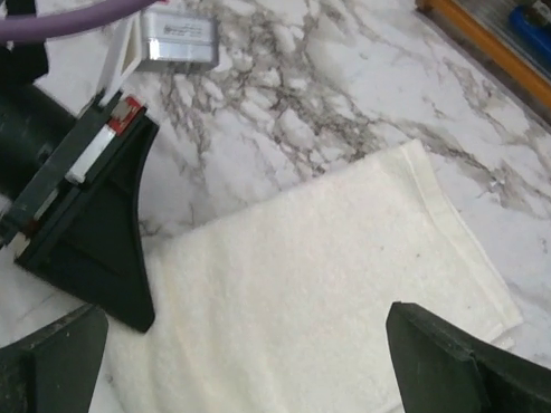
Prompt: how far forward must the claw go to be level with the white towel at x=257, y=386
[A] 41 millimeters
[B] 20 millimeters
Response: A

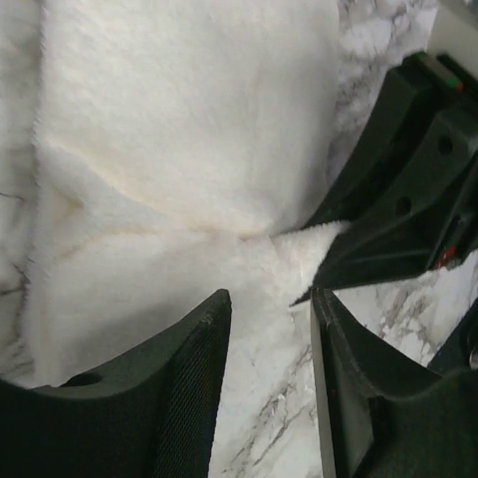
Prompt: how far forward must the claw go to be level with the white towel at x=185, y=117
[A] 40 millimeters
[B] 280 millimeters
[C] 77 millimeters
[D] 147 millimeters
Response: C

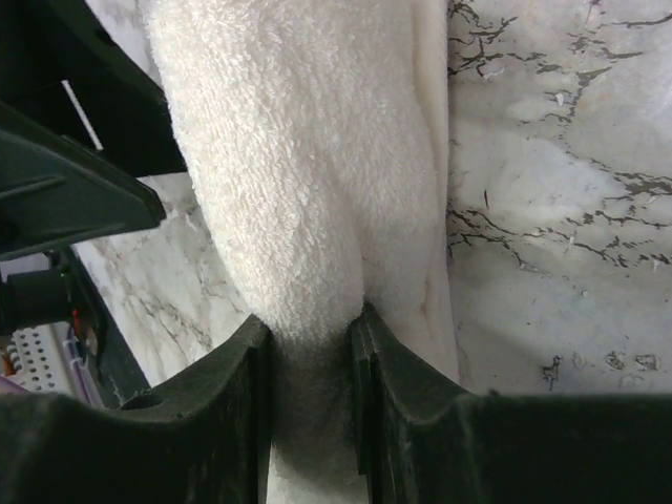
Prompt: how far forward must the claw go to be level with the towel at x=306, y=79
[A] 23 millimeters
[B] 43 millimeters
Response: A

